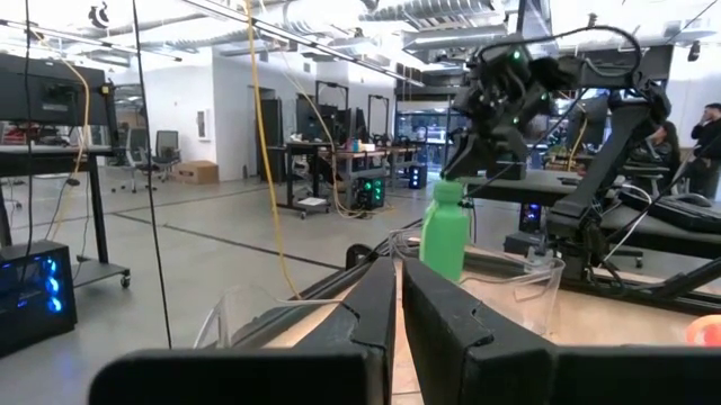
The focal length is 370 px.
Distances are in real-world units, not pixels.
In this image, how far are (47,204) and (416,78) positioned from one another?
186.83 inches

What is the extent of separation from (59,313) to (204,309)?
2.318ft

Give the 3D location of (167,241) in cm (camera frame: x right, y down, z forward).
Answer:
(-181.1, 32.6, 334.8)

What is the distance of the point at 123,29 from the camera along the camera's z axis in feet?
16.635

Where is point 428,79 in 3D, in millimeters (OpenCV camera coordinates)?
(970, -1892, 5428)

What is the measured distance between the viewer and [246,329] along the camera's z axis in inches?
18.74

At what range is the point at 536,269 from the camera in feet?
2.374

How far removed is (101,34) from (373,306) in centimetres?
663.5

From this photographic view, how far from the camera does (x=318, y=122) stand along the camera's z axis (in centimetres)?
449.7

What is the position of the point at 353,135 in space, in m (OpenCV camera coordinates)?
(-0.142, -0.964, 4.991)

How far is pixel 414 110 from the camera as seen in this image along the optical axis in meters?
5.435

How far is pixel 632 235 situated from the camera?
0.909 meters

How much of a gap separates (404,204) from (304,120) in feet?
5.760

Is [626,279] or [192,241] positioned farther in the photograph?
[192,241]

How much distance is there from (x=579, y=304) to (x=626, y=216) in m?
0.508

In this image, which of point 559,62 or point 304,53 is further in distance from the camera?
point 304,53

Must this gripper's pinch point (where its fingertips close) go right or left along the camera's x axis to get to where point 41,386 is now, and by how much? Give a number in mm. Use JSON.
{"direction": "left", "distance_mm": 1365}

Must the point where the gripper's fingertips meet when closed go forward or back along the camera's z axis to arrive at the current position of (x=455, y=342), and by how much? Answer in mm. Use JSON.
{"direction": "back", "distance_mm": 46}

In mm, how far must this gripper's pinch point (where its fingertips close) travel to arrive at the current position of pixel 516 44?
534

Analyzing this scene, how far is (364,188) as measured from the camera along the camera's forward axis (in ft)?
15.338

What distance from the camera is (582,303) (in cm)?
63.1

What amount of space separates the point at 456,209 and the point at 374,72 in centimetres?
541.1

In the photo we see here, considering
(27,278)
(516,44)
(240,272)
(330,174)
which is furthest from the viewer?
(330,174)

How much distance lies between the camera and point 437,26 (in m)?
4.944

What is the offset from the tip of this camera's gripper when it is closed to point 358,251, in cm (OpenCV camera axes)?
(-2.0, 7.8, 67.4)

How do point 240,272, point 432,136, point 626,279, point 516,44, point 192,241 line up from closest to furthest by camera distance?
point 516,44 < point 626,279 < point 240,272 < point 192,241 < point 432,136

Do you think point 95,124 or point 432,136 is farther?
point 432,136
